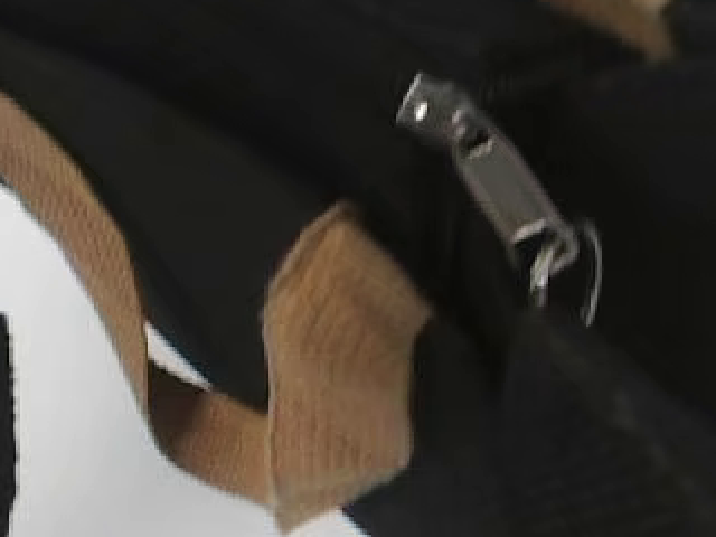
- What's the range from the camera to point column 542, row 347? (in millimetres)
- 110 mm
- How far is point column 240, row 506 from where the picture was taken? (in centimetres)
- 36.3 cm
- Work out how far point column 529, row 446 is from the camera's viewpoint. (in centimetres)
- 11.4 cm
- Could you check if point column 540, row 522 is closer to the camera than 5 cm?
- no
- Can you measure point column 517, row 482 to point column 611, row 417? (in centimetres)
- 2.4 cm
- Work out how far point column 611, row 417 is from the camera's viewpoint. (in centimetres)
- 9.7 cm
